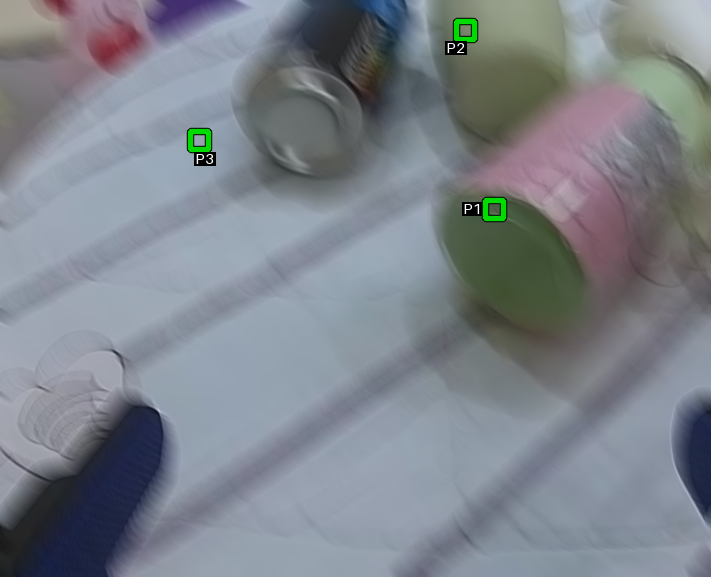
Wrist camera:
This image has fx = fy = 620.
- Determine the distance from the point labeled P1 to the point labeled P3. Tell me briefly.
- Somewhere around 18.1 cm.
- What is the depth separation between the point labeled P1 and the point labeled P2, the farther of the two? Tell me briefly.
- Depth difference is 8.1 cm.
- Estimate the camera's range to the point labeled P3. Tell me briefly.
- Somewhere near 31.3 cm.
